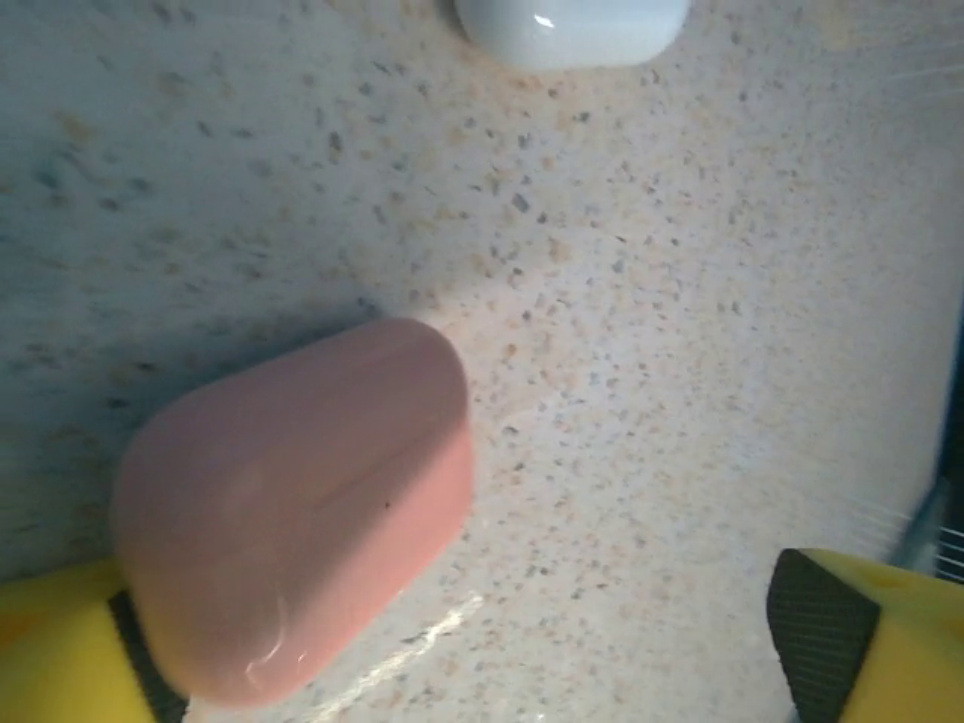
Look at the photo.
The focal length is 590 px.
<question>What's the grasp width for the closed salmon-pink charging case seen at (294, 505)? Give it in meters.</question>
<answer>0.054m</answer>
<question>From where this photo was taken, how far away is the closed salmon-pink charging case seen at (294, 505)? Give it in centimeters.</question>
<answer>7.3cm</answer>
